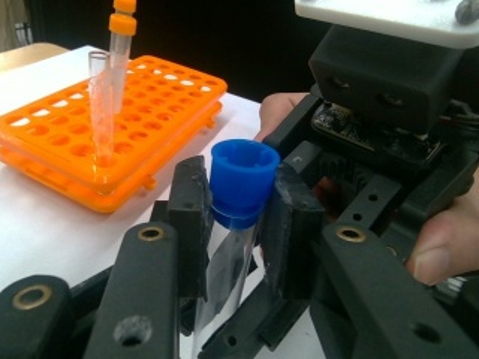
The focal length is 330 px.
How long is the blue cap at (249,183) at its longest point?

Taking its longest dimension, the blue cap at (249,183) measures about 2.6 cm.

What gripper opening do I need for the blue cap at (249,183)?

The blue cap at (249,183) measures 1.7 cm across.

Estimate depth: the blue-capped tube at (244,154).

The distance between the lens and the blue-capped tube at (244,154) is 9.8 cm.

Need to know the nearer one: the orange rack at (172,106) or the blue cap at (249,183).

Of the blue cap at (249,183) and the orange rack at (172,106), the one nearer the lens is the blue cap.

